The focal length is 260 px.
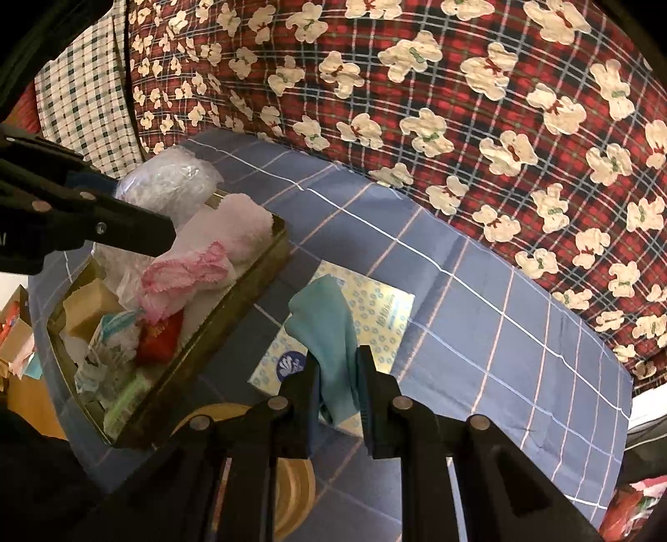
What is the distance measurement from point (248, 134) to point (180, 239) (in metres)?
0.340

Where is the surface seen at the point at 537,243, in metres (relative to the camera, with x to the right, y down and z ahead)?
(0.308, -0.066, 0.300)

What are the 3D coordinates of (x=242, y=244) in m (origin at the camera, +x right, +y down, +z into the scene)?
(-0.096, -0.043, 0.249)

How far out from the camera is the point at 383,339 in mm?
196

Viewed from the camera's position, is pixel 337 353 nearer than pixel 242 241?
Yes

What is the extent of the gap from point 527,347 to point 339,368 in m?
0.302

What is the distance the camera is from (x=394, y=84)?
0.246 metres

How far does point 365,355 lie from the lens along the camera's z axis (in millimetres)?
108

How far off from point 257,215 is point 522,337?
14.21 inches

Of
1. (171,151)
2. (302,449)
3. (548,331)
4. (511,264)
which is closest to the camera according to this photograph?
(302,449)

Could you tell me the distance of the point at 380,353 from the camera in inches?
7.44

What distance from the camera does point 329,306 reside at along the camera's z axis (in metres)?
0.123

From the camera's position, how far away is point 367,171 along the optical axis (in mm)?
397

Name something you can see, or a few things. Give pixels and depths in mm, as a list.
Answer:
- teal cloth (329, 329): 117 mm
- yellow tissue pack (384, 321): 204 mm
- tin (246, 288): 235 mm

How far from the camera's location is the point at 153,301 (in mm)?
185

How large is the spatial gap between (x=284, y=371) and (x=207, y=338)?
8.3cm

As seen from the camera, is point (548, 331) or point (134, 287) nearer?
point (134, 287)

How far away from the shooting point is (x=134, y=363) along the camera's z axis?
6.32 inches
